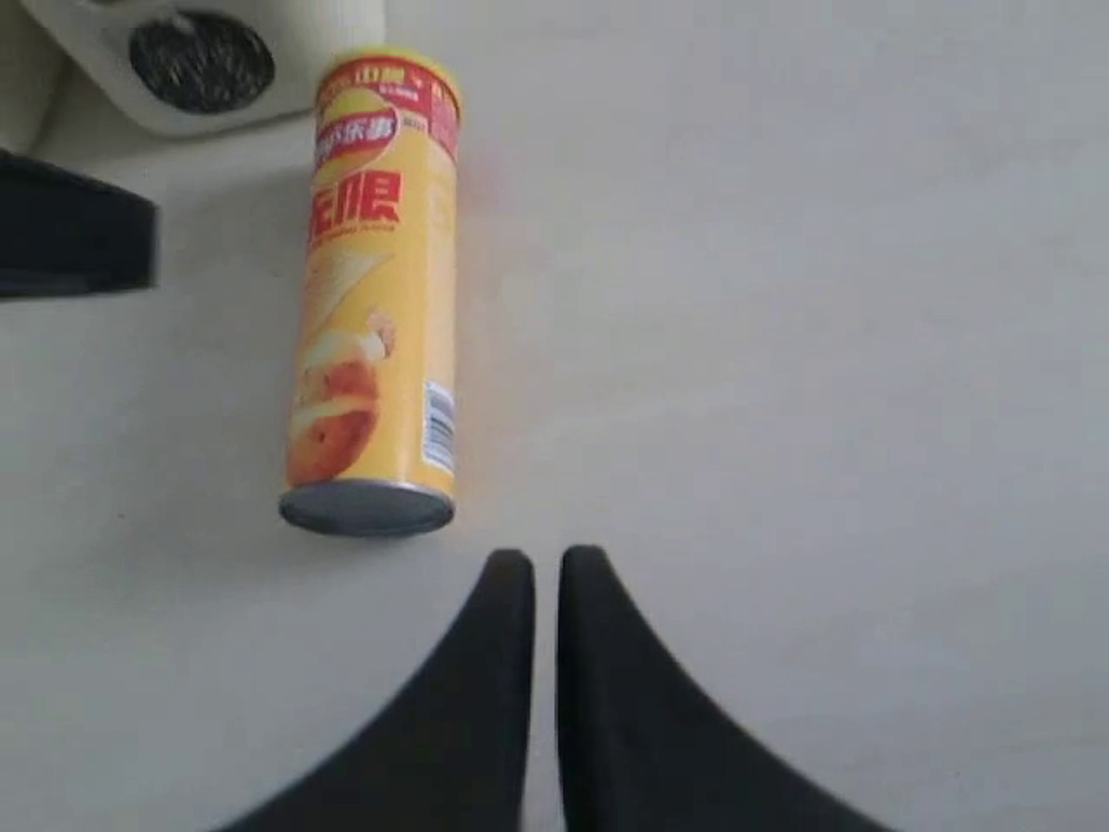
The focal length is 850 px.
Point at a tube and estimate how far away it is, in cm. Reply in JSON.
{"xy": [373, 345], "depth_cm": 33.1}
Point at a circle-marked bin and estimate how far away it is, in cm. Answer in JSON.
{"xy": [208, 68], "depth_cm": 43.1}
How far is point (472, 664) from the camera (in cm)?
8.5
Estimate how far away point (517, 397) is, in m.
0.385
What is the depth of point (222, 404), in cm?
40.8
